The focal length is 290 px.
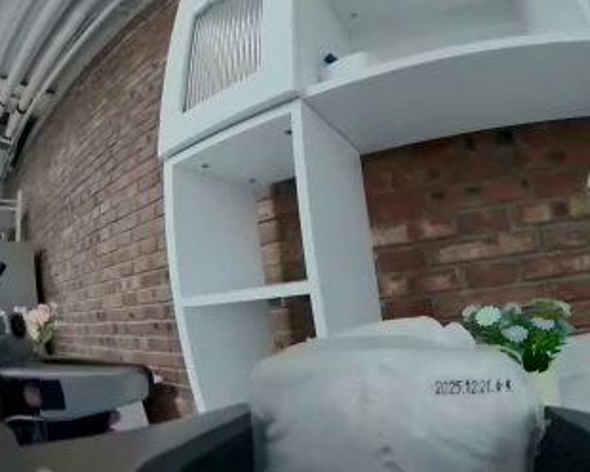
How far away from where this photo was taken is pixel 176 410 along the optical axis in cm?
101.8

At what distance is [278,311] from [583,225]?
0.75 metres

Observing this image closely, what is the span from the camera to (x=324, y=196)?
0.40 meters

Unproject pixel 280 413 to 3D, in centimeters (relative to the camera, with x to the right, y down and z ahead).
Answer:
(-0.6, 4.6, 7.0)

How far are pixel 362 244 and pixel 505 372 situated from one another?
447 mm

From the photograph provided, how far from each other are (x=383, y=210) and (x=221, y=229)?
34.0 cm

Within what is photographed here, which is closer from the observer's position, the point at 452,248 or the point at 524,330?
the point at 524,330

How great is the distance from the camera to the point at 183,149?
508 millimetres

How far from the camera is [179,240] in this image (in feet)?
1.69

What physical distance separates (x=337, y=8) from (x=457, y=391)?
72.0 centimetres

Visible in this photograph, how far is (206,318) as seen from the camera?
522 millimetres

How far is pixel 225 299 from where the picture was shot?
43.6cm

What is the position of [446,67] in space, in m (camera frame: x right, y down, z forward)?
(0.168, -0.216, 0.298)

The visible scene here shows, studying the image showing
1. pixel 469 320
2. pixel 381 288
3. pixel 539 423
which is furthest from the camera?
pixel 381 288

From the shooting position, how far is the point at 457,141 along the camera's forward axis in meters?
0.54

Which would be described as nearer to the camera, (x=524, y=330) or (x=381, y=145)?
(x=524, y=330)

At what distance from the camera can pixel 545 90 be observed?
29.8 cm

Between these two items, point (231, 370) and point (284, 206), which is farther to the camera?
point (284, 206)

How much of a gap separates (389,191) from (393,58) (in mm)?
299

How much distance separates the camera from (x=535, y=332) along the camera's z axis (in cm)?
28.0

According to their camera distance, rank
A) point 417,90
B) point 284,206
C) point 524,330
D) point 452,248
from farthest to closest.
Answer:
point 284,206, point 452,248, point 417,90, point 524,330

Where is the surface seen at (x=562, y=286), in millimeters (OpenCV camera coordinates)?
(523, 94, 398)

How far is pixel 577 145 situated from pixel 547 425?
26.11 inches
